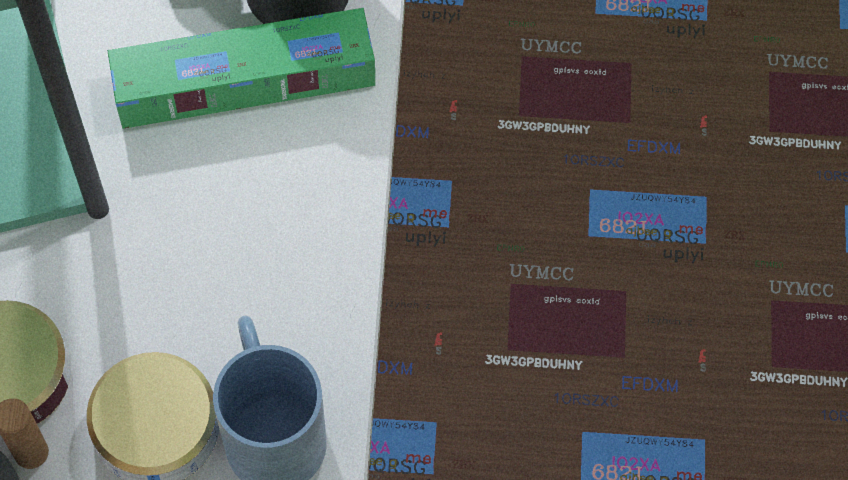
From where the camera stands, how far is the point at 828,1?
2342mm

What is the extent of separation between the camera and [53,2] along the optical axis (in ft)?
4.75

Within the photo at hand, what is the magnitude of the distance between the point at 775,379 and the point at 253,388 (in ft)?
3.24

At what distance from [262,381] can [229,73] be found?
0.759ft

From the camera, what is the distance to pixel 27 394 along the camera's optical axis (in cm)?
128.7

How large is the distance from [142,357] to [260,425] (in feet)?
0.30

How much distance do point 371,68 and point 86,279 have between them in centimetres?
25.0

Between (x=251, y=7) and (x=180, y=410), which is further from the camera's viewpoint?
(x=251, y=7)

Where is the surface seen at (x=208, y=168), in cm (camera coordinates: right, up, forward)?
(-15.3, 5.1, 139.4)

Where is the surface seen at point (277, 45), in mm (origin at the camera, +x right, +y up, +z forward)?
(-104, 138, 1390)

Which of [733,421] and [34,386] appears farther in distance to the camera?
[733,421]

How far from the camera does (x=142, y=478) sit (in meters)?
1.28

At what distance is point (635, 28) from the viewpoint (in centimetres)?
232.3

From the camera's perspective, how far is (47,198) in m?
1.37

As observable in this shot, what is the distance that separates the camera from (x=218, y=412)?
122.0 cm

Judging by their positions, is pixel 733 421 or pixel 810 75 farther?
pixel 810 75

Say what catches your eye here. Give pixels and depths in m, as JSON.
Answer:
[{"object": "box", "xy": [242, 67], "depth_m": 1.383}, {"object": "cylinder", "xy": [22, 434], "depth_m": 1.241}]

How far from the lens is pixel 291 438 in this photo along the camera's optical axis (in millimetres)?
1213
